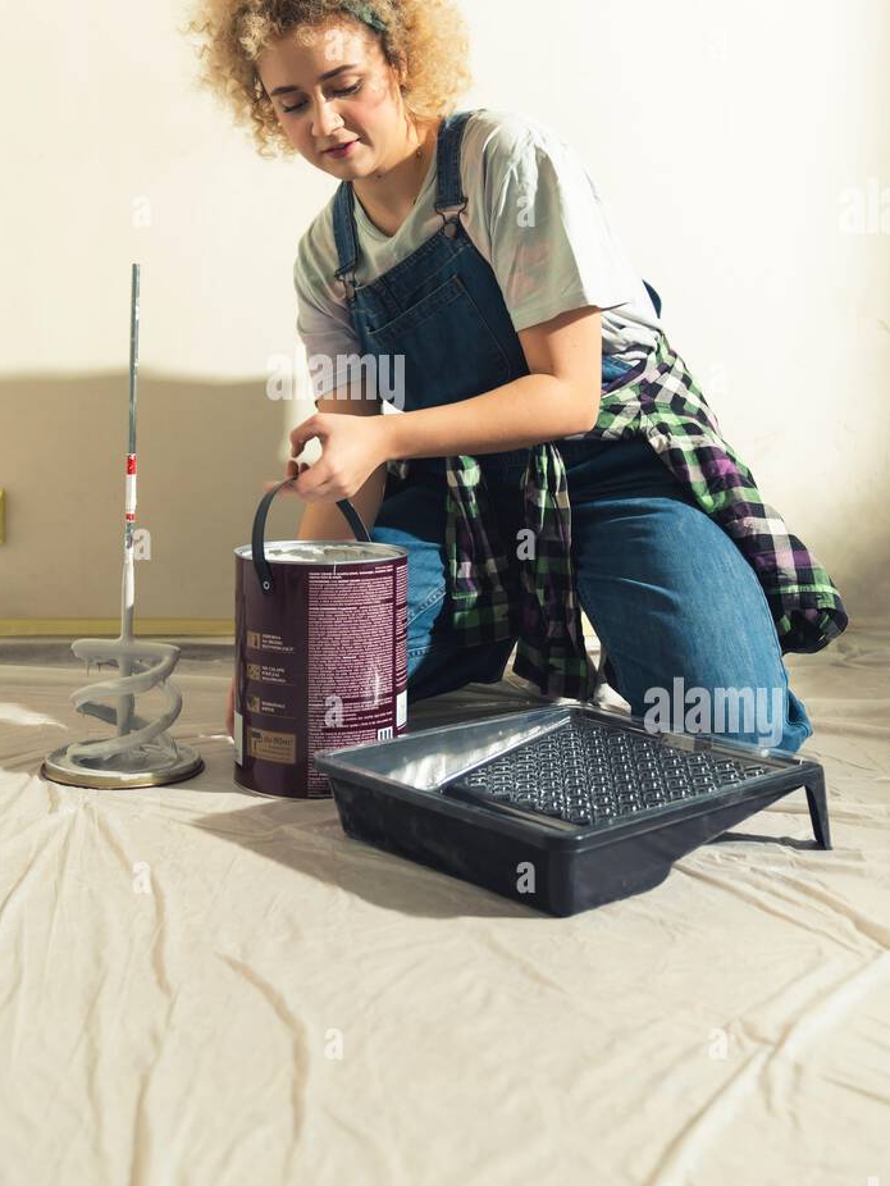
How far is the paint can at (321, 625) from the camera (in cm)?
111.2
